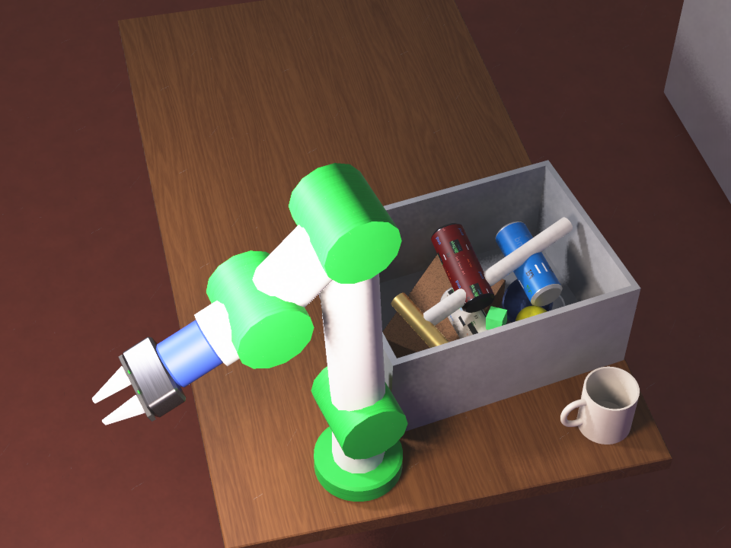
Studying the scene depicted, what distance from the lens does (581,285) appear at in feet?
7.310

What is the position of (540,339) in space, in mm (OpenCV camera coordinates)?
(259, 98, 2047)

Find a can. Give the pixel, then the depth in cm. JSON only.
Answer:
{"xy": [462, 266], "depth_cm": 208.0}

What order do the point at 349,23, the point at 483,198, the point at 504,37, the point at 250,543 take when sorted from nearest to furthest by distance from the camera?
the point at 250,543 < the point at 483,198 < the point at 349,23 < the point at 504,37

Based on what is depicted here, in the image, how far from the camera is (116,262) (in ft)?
10.813

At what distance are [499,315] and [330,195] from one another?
0.535 metres

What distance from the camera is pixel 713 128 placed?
3469 mm

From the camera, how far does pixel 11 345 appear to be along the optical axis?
3122 mm

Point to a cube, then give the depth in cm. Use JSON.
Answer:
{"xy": [496, 317], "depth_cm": 206.3}

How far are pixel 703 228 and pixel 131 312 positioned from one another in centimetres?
140.0

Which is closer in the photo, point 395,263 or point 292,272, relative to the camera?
point 292,272

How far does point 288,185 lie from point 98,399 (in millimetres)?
821

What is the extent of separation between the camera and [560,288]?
6.892 feet

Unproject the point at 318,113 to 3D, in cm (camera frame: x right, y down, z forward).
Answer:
(-8.7, -29.8, 256.8)

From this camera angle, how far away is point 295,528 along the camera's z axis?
196.5cm

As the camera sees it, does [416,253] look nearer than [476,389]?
No

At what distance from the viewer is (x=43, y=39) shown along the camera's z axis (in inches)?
152.25

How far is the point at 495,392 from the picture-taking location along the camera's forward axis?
2101 mm

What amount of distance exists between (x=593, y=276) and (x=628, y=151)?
1.479 m
